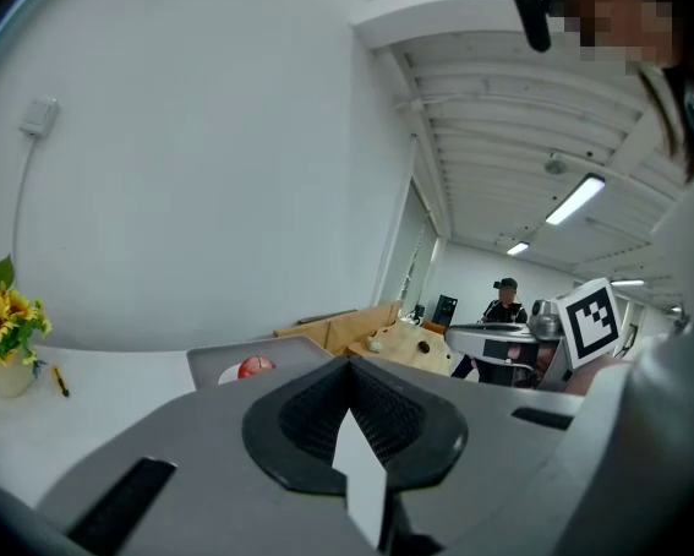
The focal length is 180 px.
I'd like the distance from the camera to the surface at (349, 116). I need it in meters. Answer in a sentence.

The depth of the surface at (349, 116) is 0.779 meters.

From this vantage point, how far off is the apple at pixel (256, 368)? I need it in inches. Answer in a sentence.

The z-distance from the camera to the apple at pixel (256, 368) is 12.8 inches.

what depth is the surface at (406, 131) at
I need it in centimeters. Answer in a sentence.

The depth of the surface at (406, 131) is 134.9 centimeters.

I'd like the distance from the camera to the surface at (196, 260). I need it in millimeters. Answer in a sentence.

In camera coordinates, the surface at (196, 260) has a depth of 477 millimeters.

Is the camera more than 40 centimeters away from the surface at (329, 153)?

Yes.

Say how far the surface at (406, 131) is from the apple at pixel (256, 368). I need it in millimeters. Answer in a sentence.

The vector from the surface at (406, 131) to the apple at pixel (256, 368) has a length of 1952 millimeters.

